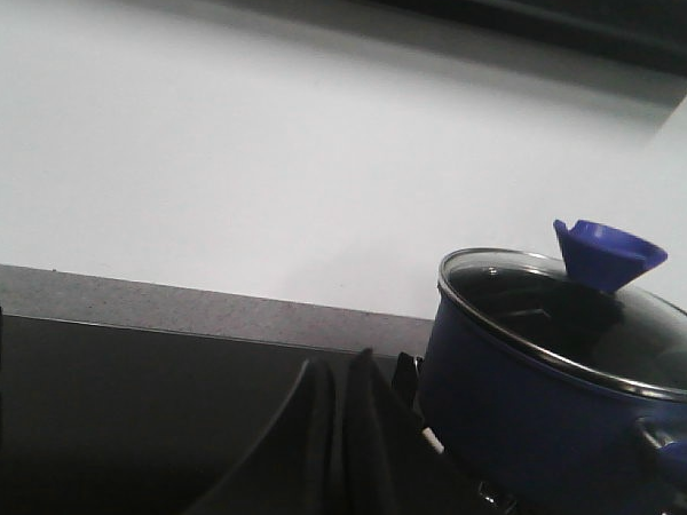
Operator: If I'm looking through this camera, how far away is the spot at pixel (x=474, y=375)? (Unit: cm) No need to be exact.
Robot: 30 cm
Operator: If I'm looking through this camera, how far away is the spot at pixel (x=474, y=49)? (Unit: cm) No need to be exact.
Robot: 52 cm
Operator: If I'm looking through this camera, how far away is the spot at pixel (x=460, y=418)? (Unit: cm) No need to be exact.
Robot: 32 cm
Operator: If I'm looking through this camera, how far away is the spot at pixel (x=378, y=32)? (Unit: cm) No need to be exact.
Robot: 50 cm
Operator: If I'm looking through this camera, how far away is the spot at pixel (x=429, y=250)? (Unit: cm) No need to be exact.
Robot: 59 cm
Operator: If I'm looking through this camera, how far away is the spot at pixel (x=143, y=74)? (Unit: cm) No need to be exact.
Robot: 49 cm
